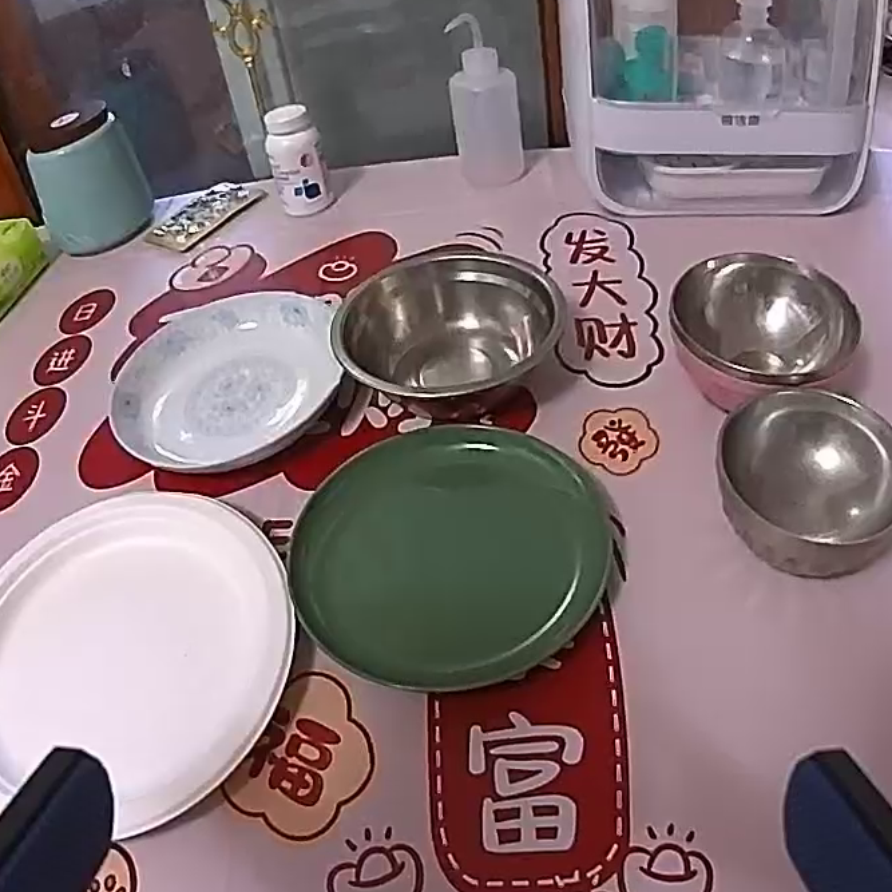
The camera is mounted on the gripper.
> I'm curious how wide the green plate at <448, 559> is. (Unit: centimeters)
Looks like 17.6cm.
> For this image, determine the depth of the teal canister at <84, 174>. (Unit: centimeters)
67.8cm, roughly.
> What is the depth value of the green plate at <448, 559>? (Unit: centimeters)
Roughly 44.8cm.
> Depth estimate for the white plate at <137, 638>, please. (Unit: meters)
The camera is 0.446m from the white plate at <137, 638>.
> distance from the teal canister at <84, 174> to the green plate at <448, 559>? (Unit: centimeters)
I'd say 54.6cm.
